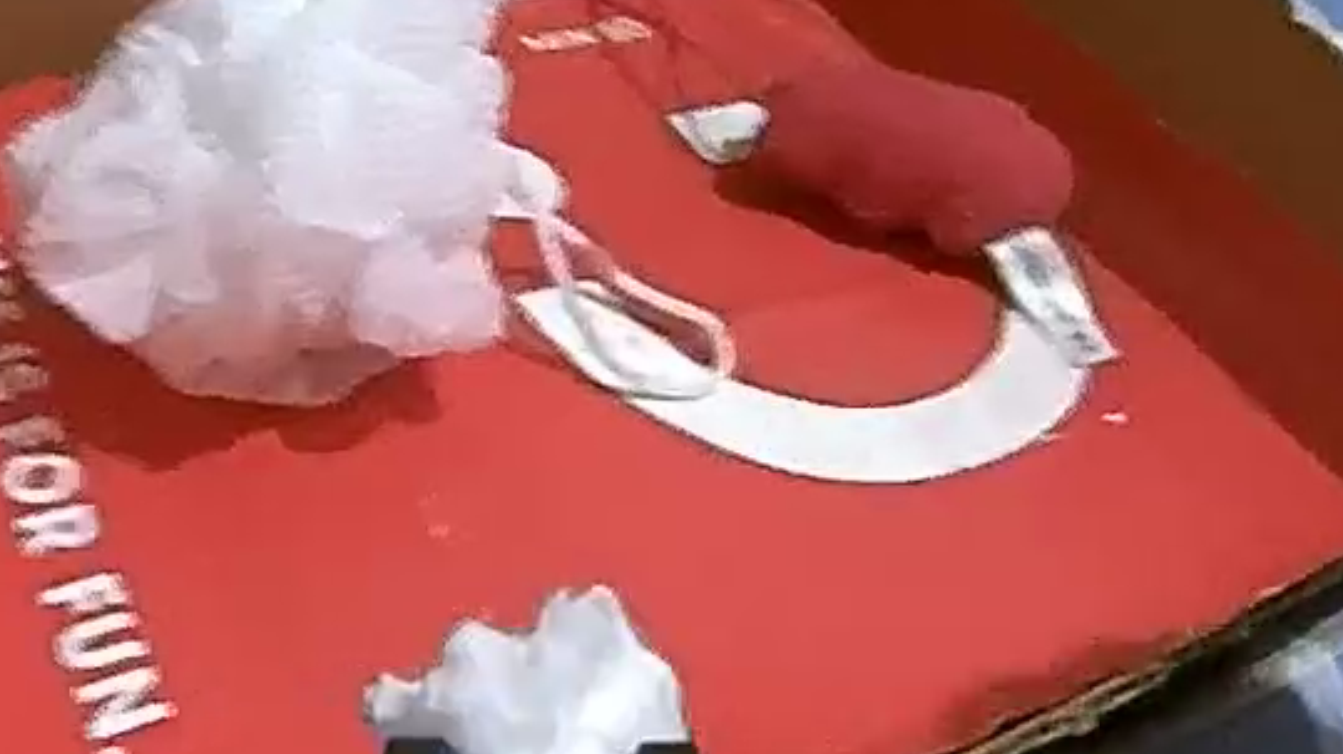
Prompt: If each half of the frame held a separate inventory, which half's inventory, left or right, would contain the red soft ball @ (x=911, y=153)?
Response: right

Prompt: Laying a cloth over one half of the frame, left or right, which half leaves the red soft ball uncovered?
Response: left

